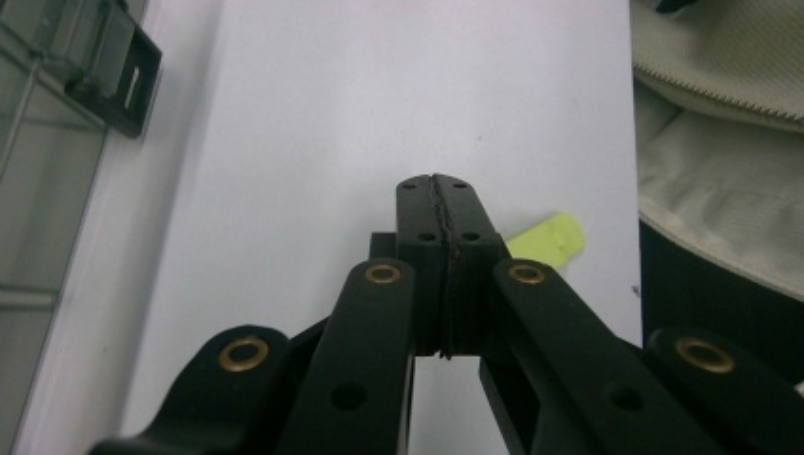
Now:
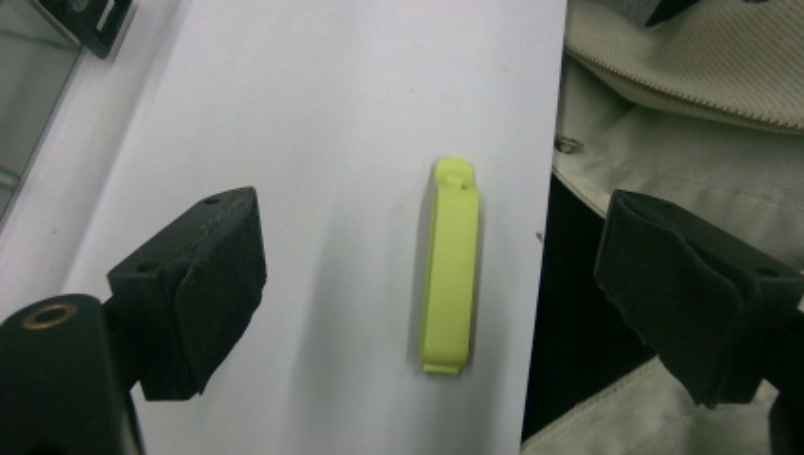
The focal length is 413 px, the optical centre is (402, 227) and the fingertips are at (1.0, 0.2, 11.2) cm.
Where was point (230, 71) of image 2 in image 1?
[276, 134]
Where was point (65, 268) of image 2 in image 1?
[123, 392]
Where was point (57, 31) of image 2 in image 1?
[80, 115]
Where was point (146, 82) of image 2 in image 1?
[185, 157]
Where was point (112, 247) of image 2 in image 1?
[172, 360]
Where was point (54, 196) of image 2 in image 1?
[98, 307]
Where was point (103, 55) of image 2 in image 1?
[133, 135]
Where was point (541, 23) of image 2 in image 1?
[606, 45]
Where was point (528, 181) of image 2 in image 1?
[616, 230]
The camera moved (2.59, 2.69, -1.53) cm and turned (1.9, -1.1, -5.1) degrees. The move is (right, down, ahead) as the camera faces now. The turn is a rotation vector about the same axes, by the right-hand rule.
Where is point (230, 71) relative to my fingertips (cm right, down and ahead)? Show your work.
In image 1: (276, 134)
Lens distortion: small
Without the rotation = (276, 134) rotated by (-1.9, 1.1, 5.1) degrees = (294, 138)
Parallax in y = 138 − 71 = 67 px
Pixels from centre = 138 − 227 = -89 px
Depth = (focal length × move down − pixels from centre × move ahead) / parallax = (413 × 2.69 − (-89) × (-1.53)) / 67 = (1110.97 − 136.17) / 67 = 974.8 / 67 = 14.5 cm
Right of the camera = (x − centre x) × depth / focal length = (230 − 402) × 14.5 / 413 = -6.0 cm
Down from the camera = (y − centre y) × depth / focal length = (71 − 227) × 14.5 / 413 = -5.5 cm
From the fingertips = (right, down, depth) − fingertips = (-6.0, -5.5, 14.5) − (1.0, 0.2, 11.2) = (-7.0, -5.7, 3.3) cm
Between the fingers? no
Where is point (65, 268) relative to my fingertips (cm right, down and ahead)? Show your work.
In image 1: (123, 392)
Lens distortion: small
Without the rotation = (123, 392) rotated by (-1.9, 1.1, 5.1) degrees = (117, 381)
Parallax in y = 381 − 268 = 113 px
Pixels from centre = 381 − 227 = 154 px
Depth = (focal length × move down − pixels from centre × move ahead) / parallax = (413 × 2.69 − 154 × (-1.53)) / 113 = (1110.97 − (-235.62)) / 113 = 1346.59 / 113 = 11.9 cm
Right of the camera = (x − centre x) × depth / focal length = (65 − 402) × 11.9 / 413 = -9.7 cm
Down from the camera = (y − centre y) × depth / focal length = (268 − 227) × 11.9 / 413 = 1.2 cm
From the fingertips = (right, down, depth) − fingertips = (-9.7, 1.2, 11.9) − (1.0, 0.2, 11.2) = (-10.7, 1.0, 0.7) cm
Between the fingers? no
